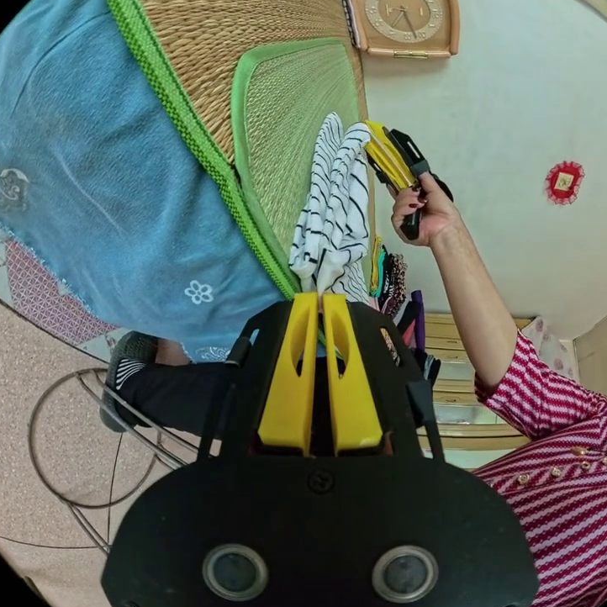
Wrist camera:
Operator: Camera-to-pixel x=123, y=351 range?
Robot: 423 mm
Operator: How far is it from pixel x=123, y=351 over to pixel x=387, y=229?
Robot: 1321 mm
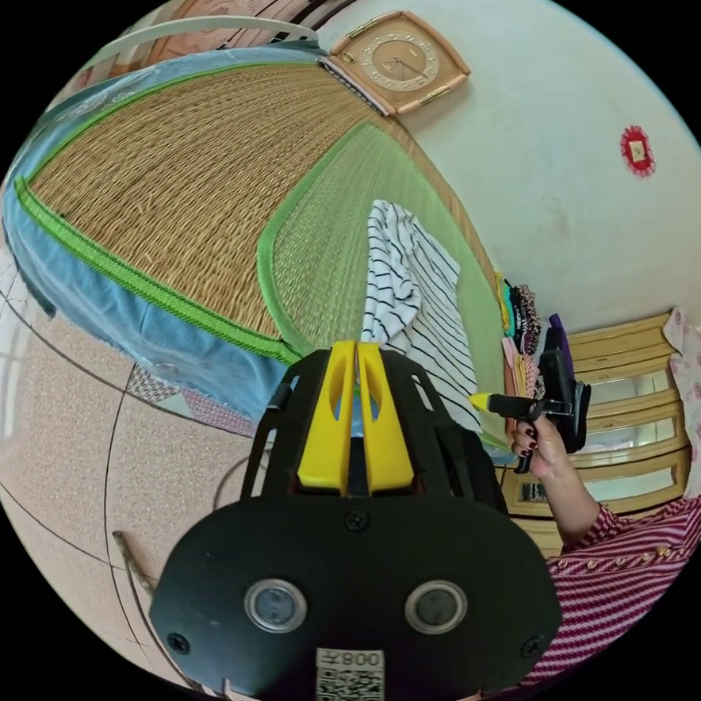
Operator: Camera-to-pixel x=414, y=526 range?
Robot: 44 mm
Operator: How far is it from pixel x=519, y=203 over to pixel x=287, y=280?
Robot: 1115 mm
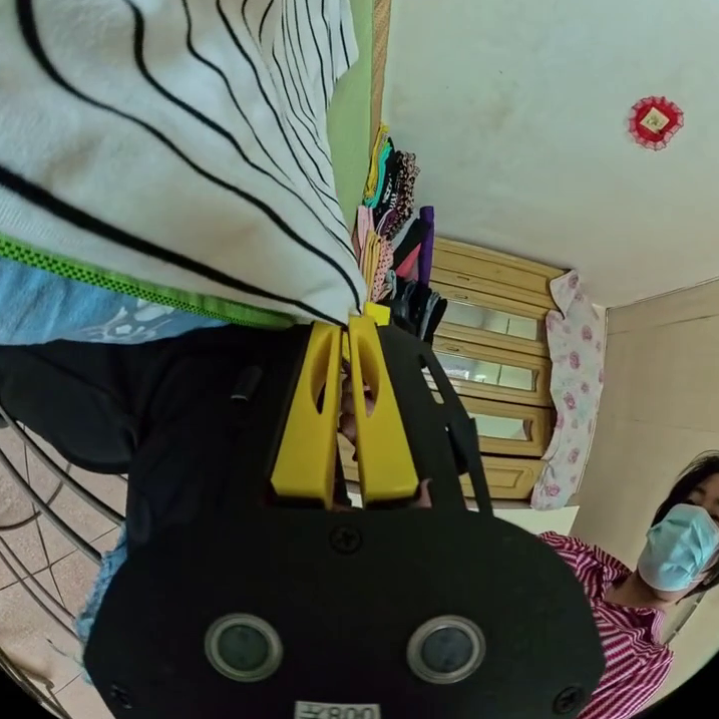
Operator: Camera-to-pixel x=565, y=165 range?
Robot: 847 mm
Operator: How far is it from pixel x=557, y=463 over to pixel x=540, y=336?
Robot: 885 mm
